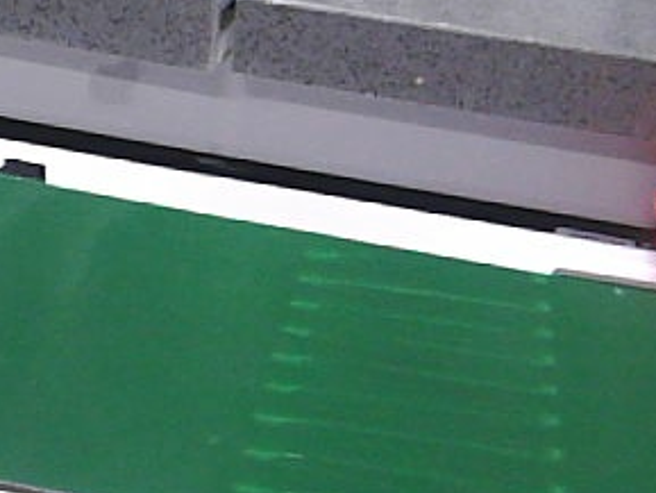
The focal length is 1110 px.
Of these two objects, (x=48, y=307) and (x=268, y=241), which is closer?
(x=48, y=307)

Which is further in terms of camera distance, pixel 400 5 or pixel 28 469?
pixel 400 5

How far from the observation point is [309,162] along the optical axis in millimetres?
568

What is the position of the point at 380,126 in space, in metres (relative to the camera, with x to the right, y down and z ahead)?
(0.025, -0.059, 0.551)

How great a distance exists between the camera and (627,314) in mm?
358

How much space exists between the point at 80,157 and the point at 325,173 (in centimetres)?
12.5

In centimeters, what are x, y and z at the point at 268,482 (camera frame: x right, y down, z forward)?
(-1.4, 5.7, 26.8)

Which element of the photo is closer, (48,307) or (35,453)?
(35,453)

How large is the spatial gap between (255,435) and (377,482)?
0.111 feet

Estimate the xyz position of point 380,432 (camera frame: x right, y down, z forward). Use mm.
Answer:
(14, 48, 290)

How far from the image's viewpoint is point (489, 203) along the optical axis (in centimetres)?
56.7

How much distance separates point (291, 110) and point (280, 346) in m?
0.253

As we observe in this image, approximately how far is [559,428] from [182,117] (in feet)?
1.033

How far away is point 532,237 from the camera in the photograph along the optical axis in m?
0.552

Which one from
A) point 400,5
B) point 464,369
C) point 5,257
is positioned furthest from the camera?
point 400,5

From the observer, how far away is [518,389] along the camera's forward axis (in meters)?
0.315

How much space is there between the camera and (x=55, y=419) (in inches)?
10.91

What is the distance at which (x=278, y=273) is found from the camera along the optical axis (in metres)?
0.353

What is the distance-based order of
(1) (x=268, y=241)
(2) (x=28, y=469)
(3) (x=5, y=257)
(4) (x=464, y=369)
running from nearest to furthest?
(2) (x=28, y=469) < (4) (x=464, y=369) < (3) (x=5, y=257) < (1) (x=268, y=241)

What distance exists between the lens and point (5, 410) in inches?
10.95

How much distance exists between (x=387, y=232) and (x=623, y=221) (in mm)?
119

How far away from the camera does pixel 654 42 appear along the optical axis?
528 mm
